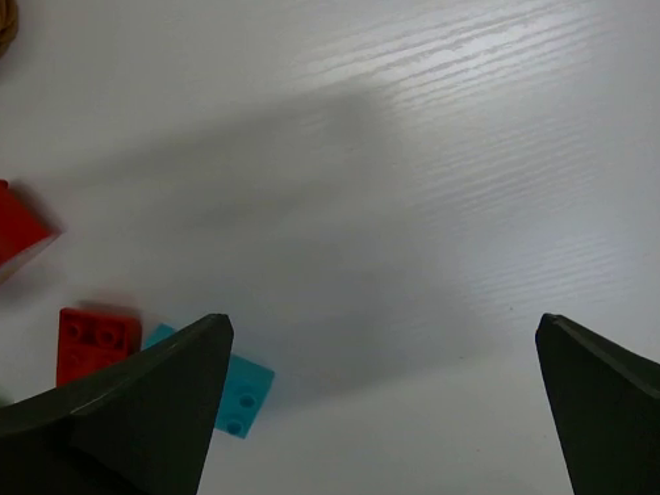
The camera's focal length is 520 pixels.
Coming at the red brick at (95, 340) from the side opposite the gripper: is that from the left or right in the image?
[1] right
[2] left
[2] left
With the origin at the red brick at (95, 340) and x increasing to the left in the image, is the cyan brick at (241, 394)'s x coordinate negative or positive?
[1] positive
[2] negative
[2] negative
